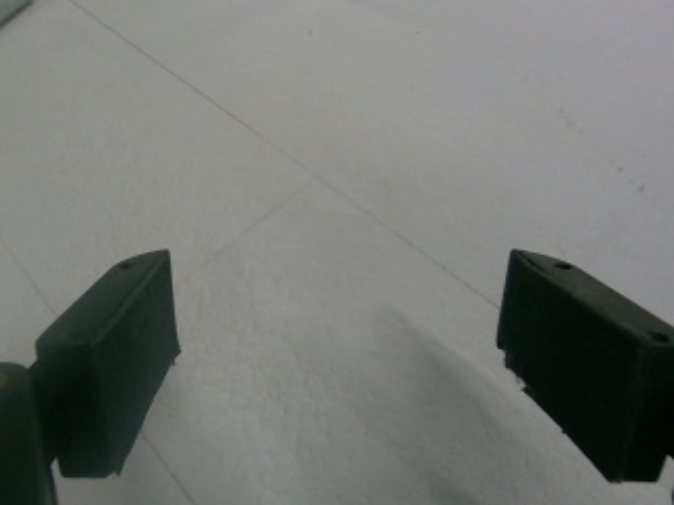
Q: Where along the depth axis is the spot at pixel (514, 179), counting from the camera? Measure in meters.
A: About 0.167 meters.
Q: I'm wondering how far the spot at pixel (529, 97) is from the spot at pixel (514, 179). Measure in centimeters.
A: ~4.5 centimeters
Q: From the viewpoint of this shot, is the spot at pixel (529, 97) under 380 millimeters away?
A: Yes
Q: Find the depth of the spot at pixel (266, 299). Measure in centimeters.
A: Maybe 13.8 centimeters.
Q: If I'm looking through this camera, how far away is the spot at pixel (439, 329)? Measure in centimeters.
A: About 13.5 centimeters.
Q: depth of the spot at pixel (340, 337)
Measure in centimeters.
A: Maybe 13.2 centimeters.
